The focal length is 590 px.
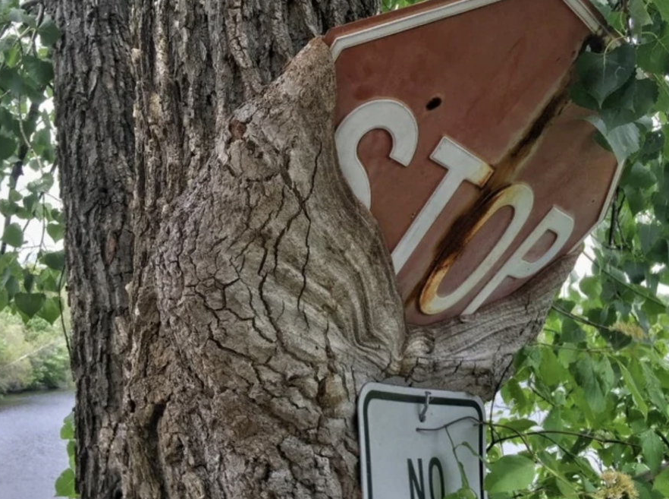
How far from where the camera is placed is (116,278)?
95 cm

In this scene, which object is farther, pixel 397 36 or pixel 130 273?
pixel 130 273

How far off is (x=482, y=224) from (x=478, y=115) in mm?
113

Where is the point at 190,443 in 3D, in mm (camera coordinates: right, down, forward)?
(-121, 162, 498)

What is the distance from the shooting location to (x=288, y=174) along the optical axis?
1.50 ft

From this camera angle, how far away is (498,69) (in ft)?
1.59

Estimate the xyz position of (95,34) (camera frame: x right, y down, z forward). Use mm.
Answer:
(-440, -395, 1080)

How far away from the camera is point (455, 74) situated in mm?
469

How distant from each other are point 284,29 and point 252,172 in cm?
20

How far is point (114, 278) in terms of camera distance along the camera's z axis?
95 centimetres

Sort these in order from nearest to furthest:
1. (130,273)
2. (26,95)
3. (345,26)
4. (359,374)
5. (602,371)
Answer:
(345,26)
(359,374)
(602,371)
(130,273)
(26,95)

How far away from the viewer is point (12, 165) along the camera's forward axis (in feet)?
4.70

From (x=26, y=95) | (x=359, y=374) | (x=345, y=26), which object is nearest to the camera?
(x=345, y=26)

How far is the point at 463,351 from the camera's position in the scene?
0.59 meters

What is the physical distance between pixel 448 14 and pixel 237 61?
0.22 m

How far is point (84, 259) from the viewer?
3.20ft

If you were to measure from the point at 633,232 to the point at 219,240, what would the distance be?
1118mm

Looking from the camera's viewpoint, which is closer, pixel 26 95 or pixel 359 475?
pixel 359 475

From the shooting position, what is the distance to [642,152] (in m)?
0.72

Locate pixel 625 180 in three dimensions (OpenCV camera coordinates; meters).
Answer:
(0.44, -0.10, 0.88)

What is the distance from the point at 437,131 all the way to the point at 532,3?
12cm

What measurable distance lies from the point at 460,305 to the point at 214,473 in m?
0.28

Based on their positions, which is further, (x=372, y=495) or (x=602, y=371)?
(x=602, y=371)
